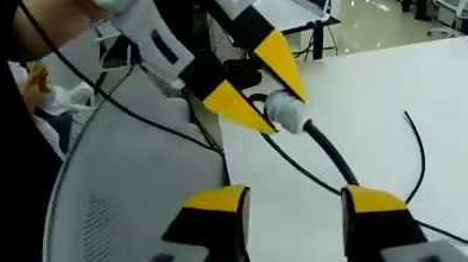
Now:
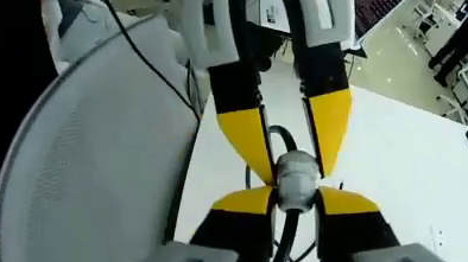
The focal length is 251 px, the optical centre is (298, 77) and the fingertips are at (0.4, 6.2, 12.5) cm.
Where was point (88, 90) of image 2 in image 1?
[98, 167]
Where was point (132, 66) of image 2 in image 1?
[130, 127]
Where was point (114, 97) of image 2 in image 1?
[126, 161]
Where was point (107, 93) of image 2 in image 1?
[117, 159]
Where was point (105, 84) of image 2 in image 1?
[112, 153]
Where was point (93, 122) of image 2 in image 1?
[116, 191]
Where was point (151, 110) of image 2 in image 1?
[170, 161]
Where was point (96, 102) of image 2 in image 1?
[112, 174]
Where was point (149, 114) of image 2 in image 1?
[169, 165]
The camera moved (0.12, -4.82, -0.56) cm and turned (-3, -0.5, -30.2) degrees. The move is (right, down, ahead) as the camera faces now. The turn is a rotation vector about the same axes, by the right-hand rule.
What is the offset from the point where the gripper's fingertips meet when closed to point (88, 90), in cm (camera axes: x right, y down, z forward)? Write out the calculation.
Match in image 1: (98, 167)
Lens distortion: too large to triangulate
Estimated depth: about 18.8 cm
Right of the camera: about -21.3 cm
Down from the camera: about 1.4 cm
From the fingertips = (right, down, depth) - fingertips = (-21.3, 1.4, 18.8) - (0.4, 6.2, 12.5) = (-21.7, -4.8, 6.3) cm
Between the fingers? no
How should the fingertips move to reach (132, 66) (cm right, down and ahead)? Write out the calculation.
Match in image 1: (130, 127)
Lens distortion: too large to triangulate
Estimated depth: about 24.9 cm
Right of the camera: about -19.6 cm
Down from the camera: about -1.2 cm
From the fingertips = (right, down, depth) - fingertips = (-19.6, -1.2, 24.9) - (0.4, 6.2, 12.5) = (-20.0, -7.4, 12.4) cm
Between the fingers? no
